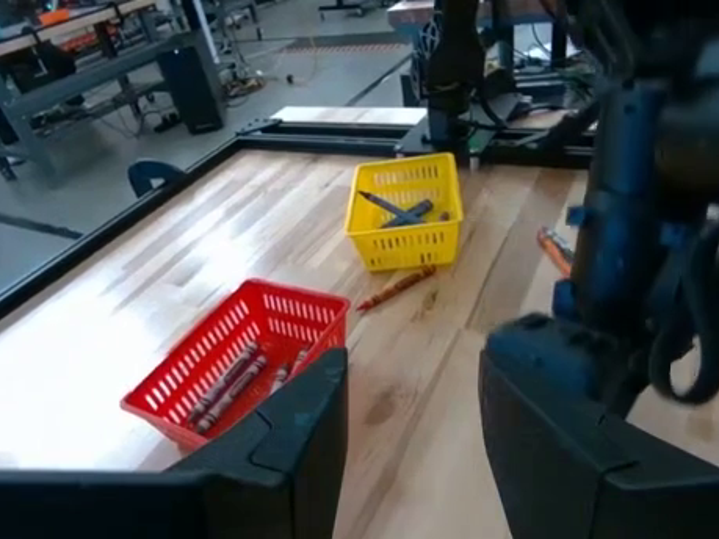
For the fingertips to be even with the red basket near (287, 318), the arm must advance 31.5 cm.
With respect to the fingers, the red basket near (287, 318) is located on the left.
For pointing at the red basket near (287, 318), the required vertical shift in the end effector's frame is down.
